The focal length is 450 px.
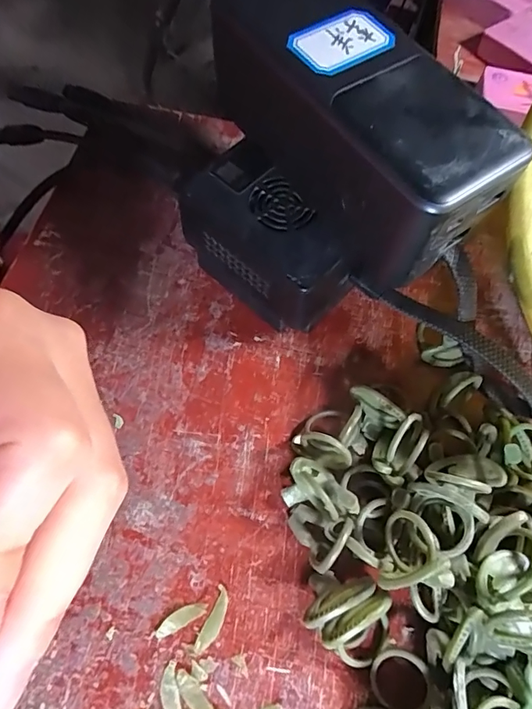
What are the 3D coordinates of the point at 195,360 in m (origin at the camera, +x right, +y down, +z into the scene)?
(-0.033, 0.003, 0.219)

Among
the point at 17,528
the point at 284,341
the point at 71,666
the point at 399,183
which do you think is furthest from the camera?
the point at 284,341

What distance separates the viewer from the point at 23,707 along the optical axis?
0.17 meters

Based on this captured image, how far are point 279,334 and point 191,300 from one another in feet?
0.16

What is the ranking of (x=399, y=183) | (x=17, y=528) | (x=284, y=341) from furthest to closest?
(x=284, y=341) → (x=399, y=183) → (x=17, y=528)

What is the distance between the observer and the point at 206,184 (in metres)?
0.20

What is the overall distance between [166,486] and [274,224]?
121mm

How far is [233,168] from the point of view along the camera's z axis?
0.661 ft

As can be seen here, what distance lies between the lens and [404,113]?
0.15m

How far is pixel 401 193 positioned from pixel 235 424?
12.0 centimetres

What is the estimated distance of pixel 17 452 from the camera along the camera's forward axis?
0.09m

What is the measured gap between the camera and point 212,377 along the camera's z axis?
0.22 metres

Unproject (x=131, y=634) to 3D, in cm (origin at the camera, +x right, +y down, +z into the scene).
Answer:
(-5.0, 10.5, 17.5)

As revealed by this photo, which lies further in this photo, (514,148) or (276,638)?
(276,638)

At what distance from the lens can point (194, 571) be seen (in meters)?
0.18

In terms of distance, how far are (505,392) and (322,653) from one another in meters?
0.14

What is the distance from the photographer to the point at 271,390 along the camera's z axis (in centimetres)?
21.4

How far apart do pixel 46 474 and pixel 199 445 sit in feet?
0.36

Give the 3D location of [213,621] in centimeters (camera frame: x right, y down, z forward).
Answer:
(-2.0, 10.1, 17.7)

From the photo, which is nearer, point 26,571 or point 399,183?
point 26,571

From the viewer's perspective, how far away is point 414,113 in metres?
0.15

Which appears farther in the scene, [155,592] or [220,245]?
[220,245]

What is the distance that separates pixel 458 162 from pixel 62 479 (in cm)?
14.1
